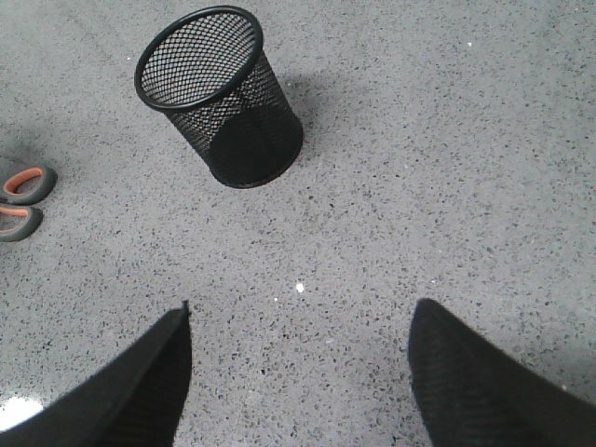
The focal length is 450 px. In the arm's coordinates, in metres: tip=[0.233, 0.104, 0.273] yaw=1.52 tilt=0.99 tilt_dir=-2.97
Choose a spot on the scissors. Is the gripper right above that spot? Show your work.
Scissors: at (13, 199)
Where the gripper would land: (403, 428)
Gap right in the picture ≈ -0.316 m
Gap up in the picture ≈ 0.212 m
Picture right, in the arm's axes = (cos(yaw), sin(yaw)) = (cos(1.52), sin(1.52)) = (0.051, 0.999)
Picture up, in the arm's axes = (-sin(yaw), cos(yaw)) = (-0.999, 0.051)
Move = gap right × picture right + gap up × picture up = -0.316 × (0.051, 0.999) + 0.212 × (-0.999, 0.051) = (-0.228, -0.305) m
Target = tip + move = (0.233, 0.104) + (-0.228, -0.305) = (0.005, -0.201) m
Distance to move = √((-0.228)² + (-0.305)²) = 0.381 m
Lined up (within 0.02 m)? 0.381 ≥ 0.02, so no
